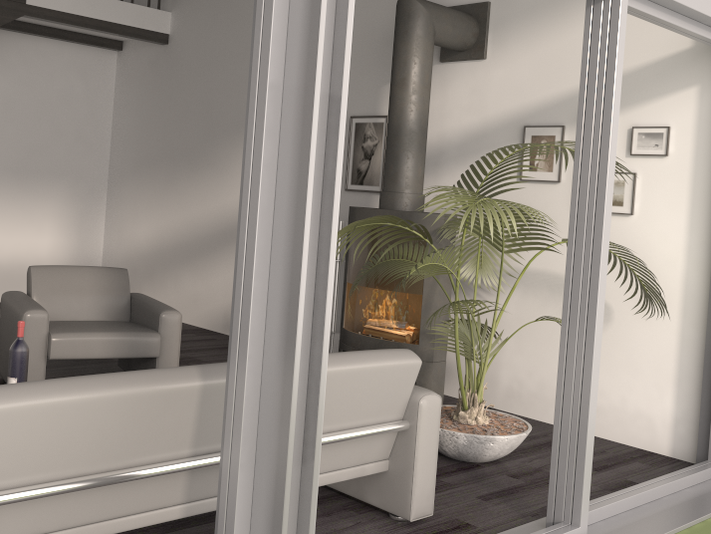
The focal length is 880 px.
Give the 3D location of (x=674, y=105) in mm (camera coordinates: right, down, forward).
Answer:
(1789, -912, 5003)

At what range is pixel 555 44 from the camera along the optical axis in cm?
553

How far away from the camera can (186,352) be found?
6891mm

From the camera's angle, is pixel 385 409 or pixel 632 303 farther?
pixel 632 303

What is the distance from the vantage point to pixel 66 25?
7.86 metres

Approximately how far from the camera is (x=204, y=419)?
2848 millimetres

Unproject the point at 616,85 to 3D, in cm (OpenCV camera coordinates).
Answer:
(102, -71, 346)

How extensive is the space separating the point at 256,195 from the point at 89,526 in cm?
117

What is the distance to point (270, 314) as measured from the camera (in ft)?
7.85

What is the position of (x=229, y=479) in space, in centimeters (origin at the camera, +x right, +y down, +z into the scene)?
(-34, 57, 243)

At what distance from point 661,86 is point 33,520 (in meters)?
4.06

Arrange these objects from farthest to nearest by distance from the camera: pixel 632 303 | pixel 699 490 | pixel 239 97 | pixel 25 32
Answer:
pixel 25 32, pixel 239 97, pixel 632 303, pixel 699 490

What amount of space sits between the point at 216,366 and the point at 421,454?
1.08m

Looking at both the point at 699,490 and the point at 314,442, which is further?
the point at 699,490

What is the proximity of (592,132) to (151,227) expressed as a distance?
237 inches

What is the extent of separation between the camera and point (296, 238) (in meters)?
2.32

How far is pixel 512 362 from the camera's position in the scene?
18.9 feet

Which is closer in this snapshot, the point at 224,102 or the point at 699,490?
the point at 699,490

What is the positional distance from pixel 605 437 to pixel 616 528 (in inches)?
63.0

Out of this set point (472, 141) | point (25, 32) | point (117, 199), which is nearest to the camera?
point (472, 141)

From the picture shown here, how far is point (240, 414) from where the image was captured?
94.3 inches

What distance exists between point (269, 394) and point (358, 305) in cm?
371

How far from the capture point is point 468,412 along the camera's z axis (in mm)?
4632
